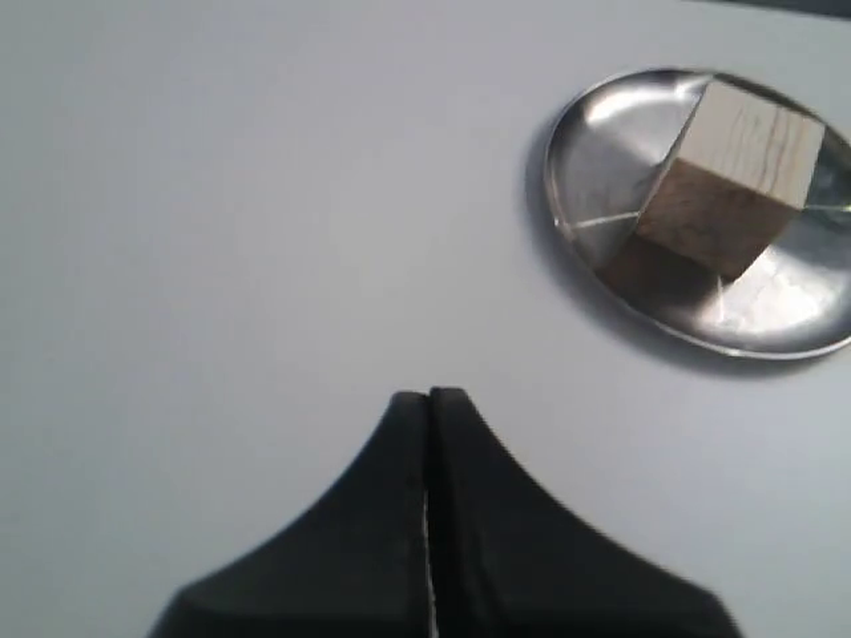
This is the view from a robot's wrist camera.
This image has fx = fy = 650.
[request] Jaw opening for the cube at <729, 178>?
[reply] around 8.0 cm
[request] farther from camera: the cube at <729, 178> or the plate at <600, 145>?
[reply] the plate
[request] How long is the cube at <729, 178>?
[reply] around 11.2 cm
